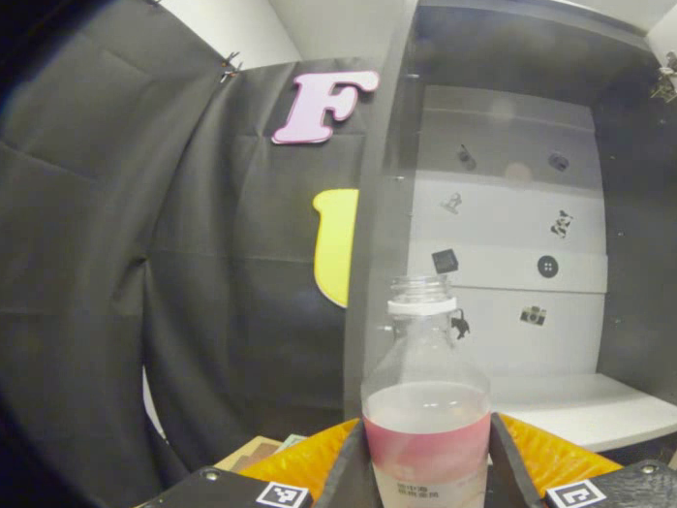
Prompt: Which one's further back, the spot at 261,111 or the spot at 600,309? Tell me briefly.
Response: Looks like the spot at 261,111.

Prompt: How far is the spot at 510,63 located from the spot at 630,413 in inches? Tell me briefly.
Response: Estimated: 25.8 inches.

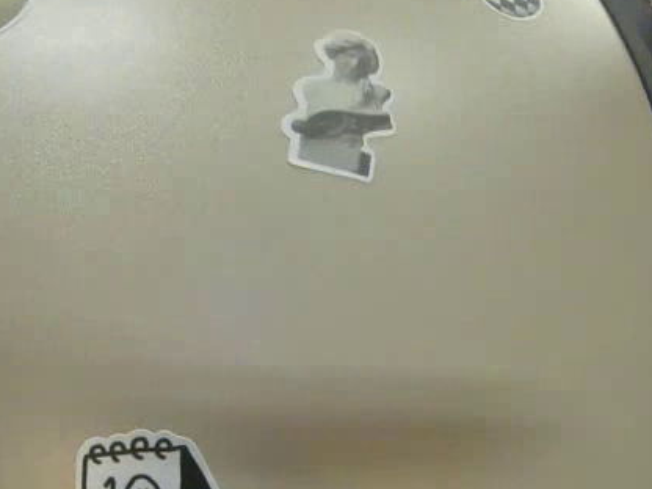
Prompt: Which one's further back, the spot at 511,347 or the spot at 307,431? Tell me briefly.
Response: Looks like the spot at 511,347.

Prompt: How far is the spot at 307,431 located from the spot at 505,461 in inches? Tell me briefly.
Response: Estimated: 3.1 inches.

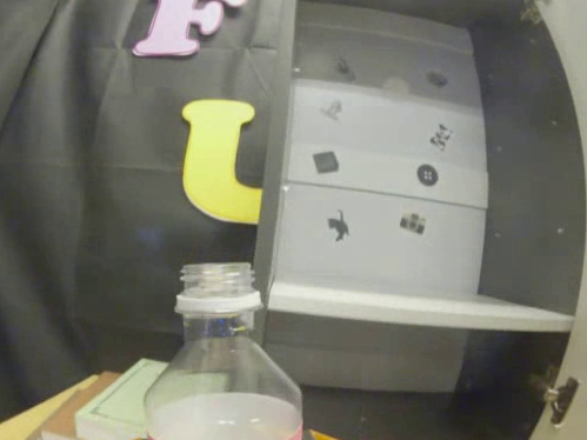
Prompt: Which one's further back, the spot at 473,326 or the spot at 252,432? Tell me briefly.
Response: Looks like the spot at 473,326.

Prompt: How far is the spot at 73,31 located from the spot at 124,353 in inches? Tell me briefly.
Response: Estimated: 42.3 inches.

